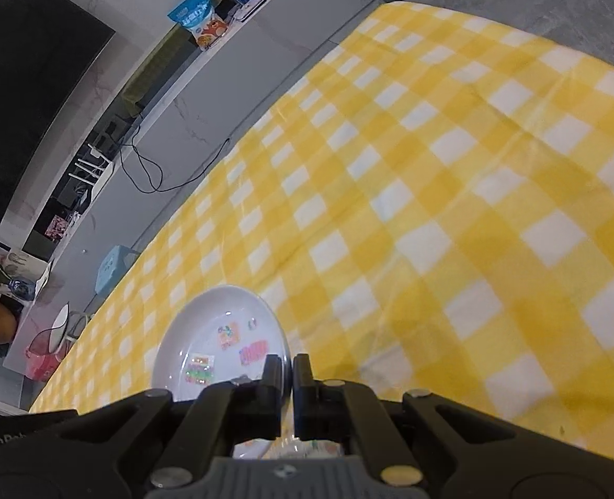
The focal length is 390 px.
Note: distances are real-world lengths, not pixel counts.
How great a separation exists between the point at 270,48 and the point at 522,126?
1450mm

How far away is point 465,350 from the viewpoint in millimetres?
198

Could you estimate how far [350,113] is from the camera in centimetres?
37.5

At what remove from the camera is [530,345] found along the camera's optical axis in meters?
0.174

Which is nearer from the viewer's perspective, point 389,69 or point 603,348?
point 603,348

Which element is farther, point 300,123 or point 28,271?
point 28,271

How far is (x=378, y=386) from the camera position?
0.224 m

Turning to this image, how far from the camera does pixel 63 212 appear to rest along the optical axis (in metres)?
1.846

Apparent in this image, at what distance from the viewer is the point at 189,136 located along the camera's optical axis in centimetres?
158.3

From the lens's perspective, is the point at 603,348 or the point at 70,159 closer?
the point at 603,348

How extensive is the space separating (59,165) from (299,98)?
175.1 cm

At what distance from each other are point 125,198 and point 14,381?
184.6 centimetres

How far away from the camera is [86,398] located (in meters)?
0.501

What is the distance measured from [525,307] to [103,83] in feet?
6.175

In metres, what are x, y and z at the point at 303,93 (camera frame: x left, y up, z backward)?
(0.003, 0.197, -0.468)

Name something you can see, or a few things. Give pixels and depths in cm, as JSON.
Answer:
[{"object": "cloth", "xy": [451, 180], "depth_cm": 25.8}]

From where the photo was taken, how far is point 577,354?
0.504 feet

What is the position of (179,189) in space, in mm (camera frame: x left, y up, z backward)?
(579, 280, -1711)
